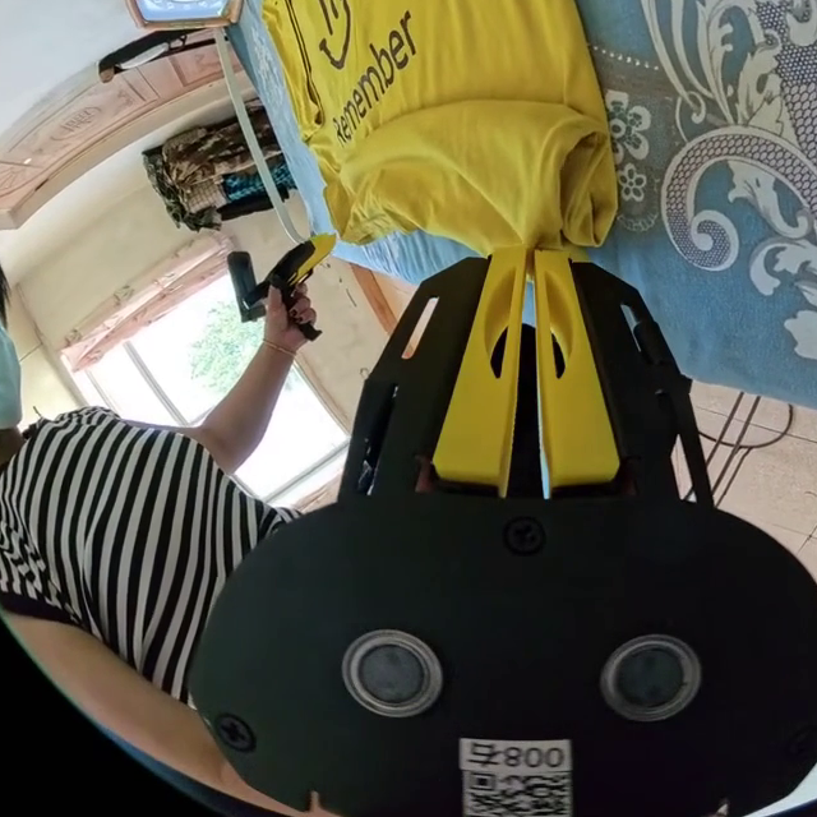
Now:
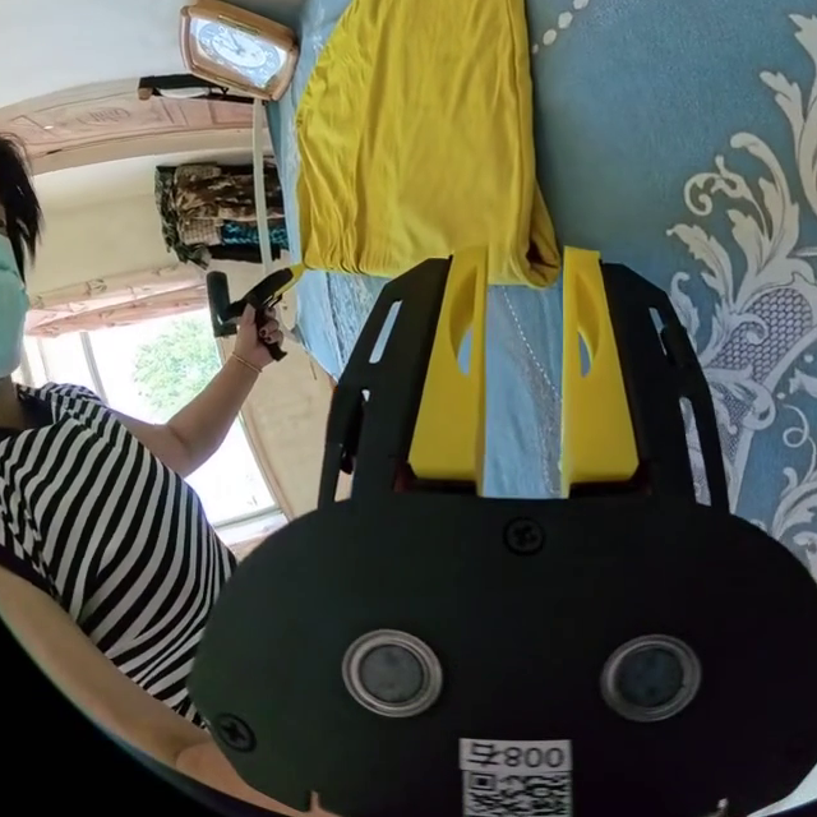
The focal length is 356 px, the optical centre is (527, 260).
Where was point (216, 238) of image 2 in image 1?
[221, 197]
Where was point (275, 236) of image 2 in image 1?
[277, 176]
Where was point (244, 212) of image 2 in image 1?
[239, 160]
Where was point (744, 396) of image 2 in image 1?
out of view
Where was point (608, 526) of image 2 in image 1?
on the gripper
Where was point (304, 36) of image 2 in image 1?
out of view
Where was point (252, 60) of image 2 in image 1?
out of view
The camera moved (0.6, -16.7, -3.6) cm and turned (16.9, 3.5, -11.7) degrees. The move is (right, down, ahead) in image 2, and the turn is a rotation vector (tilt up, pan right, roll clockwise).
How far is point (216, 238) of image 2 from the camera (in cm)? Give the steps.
In image 1: (221, 197)
Lens distortion: too large to triangulate
Depth by eye ≈ 198.9 cm
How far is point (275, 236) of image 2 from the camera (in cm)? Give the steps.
In image 1: (277, 176)
Lens distortion: too large to triangulate
Depth by eye ≈ 233.2 cm
